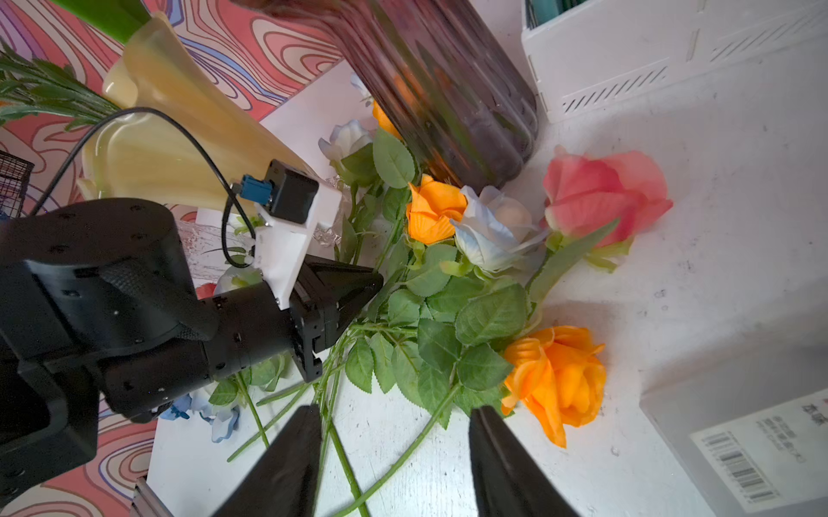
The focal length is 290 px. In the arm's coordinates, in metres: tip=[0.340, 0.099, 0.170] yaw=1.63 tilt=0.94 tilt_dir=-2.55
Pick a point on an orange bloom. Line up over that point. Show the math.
Orange bloom: at (556, 379)
Spot straight below the gripper: (505, 391)
Error right in the picture ≈ 0.032 m
Error up in the picture ≈ 0.008 m
Picture right, in the arm's axes = (cos(yaw), sin(yaw)) = (cos(1.63), sin(1.63)) = (-0.059, 0.998)
Picture up, in the arm's axes = (-sin(yaw), cos(yaw)) = (-0.998, -0.059)
Move = error right · picture right + error up · picture up = 0.032 · (-0.059, 0.998) + 0.008 · (-0.998, -0.059) = (-0.010, 0.031) m
Goal = tip + move = (0.340, 0.099) + (-0.010, 0.031) = (0.330, 0.130) m
Length of the move = √((-0.010)² + 0.031²) = 0.033 m
Lined up to begin with (within 0.02 m)? 0.033 ≥ 0.02, so no
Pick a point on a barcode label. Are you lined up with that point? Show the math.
Barcode label: at (734, 456)
Spot straight below the gripper: (505, 391)
Error right in the picture ≈ 0.101 m
Error up in the picture ≈ -0.023 m
Picture right, in the arm's axes = (cos(yaw), sin(yaw)) = (cos(1.63), sin(1.63)) = (-0.059, 0.998)
Picture up, in the arm's axes = (-sin(yaw), cos(yaw)) = (-0.998, -0.059)
Move = error right · picture right + error up · picture up = 0.101 · (-0.059, 0.998) + (-0.023) · (-0.998, -0.059) = (0.017, 0.102) m
Goal = tip + move = (0.340, 0.099) + (0.017, 0.102) = (0.357, 0.201) m
Length of the move = √(0.017² + 0.102²) = 0.103 m
Lined up (within 0.02 m)? 0.103 ≥ 0.02, so no
